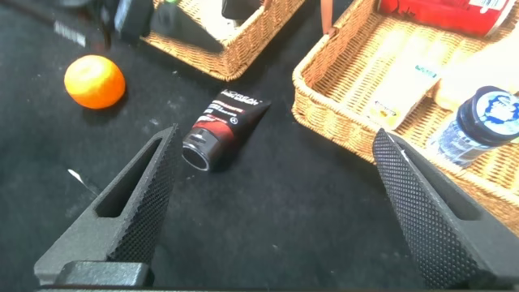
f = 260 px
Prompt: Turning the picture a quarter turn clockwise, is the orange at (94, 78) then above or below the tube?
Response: above

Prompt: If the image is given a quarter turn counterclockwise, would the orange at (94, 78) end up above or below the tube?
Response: below

